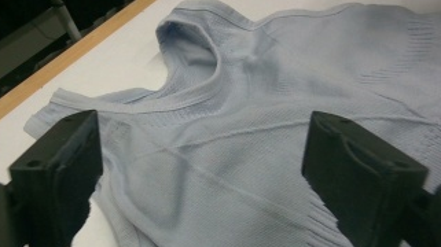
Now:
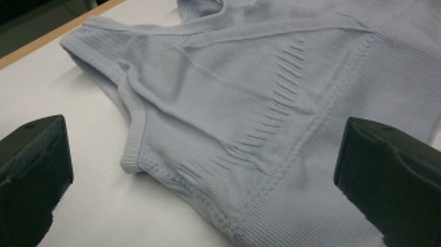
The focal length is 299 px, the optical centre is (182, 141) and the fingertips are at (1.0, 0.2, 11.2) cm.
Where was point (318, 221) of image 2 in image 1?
out of view
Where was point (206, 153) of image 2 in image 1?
out of view
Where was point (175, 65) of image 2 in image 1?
[170, 173]
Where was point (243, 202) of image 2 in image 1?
out of view
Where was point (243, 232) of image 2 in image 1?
out of view
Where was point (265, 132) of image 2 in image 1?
out of view
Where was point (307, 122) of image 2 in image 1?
out of view
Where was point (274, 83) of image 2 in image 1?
[306, 201]
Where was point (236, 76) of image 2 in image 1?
[253, 185]
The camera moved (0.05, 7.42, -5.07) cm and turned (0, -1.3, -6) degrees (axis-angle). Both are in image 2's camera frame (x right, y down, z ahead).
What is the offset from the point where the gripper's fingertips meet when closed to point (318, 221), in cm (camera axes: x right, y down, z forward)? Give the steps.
Match in image 1: out of view, so can't triangulate
Depth by eye ≈ 14.4 cm
Right of the camera = (x − centre x) × depth ÷ focal length = (318 − 182) × 14.4 ÷ 299 = 6.5 cm
Down from the camera = (y − centre y) × depth ÷ focal length = (221 − 141) × 14.4 ÷ 299 = 3.9 cm
From the fingertips = (right, down, depth) − fingertips = (6.5, 3.9, 14.4) − (1.0, 0.2, 11.2) = (5.5, 3.7, 3.2) cm
Between the fingers? no
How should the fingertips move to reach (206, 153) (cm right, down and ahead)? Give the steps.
Match in image 1: out of view, so can't triangulate
Depth by eye ≈ 17.7 cm
Right of the camera = (x − centre x) × depth ÷ focal length = (206 − 182) × 17.7 ÷ 299 = 1.4 cm
Down from the camera = (y − centre y) × depth ÷ focal length = (153 − 141) × 17.7 ÷ 299 = 0.7 cm
From the fingertips = (right, down, depth) − fingertips = (1.4, 0.7, 17.7) − (1.0, 0.2, 11.2) = (0.4, 0.5, 6.5) cm
Between the fingers? no
